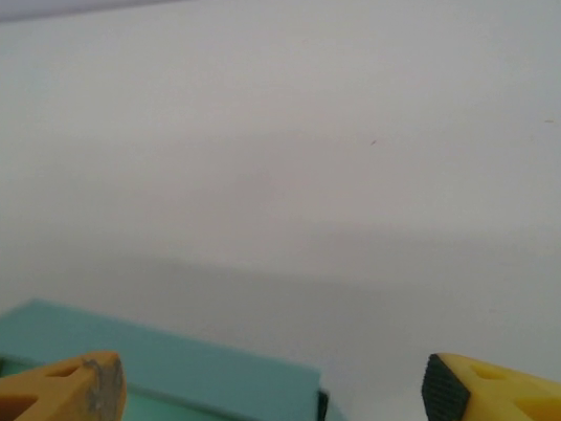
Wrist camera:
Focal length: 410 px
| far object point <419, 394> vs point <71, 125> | Point <71, 125> |
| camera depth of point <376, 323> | 256 millimeters |
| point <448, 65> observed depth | 370 millimeters |
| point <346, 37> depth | 420 millimeters |
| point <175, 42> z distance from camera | 479 millimeters |
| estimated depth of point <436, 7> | 419 millimeters |
